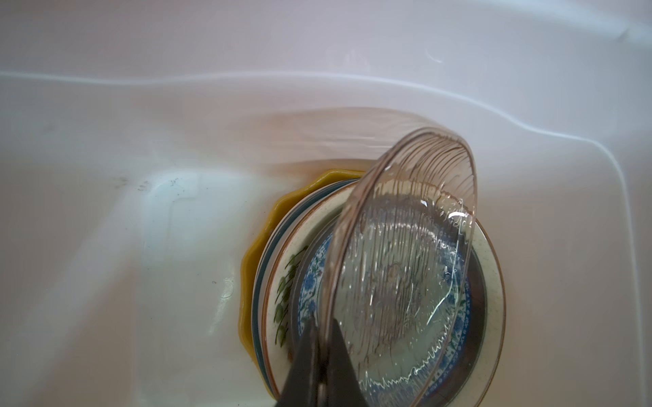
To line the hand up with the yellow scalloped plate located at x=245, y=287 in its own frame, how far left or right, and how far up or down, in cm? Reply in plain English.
The in-plane displacement from the gripper axis to the yellow scalloped plate located at x=245, y=287 amounts to 5.6 centimeters left and 4.7 centimeters down.

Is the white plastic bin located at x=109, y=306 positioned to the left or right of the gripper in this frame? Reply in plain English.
Left!

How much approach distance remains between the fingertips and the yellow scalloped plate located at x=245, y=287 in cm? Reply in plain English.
Roughly 6.7 centimeters.

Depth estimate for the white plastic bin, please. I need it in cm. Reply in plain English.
The camera is 17.7 centimeters from the white plastic bin.

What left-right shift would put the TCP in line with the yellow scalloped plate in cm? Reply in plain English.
Roughly 5.6 centimeters left.

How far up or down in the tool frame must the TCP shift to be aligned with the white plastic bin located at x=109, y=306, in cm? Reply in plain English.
In the gripper's own frame, the vertical correction needed to align with the white plastic bin located at x=109, y=306 is 6.1 centimeters down.

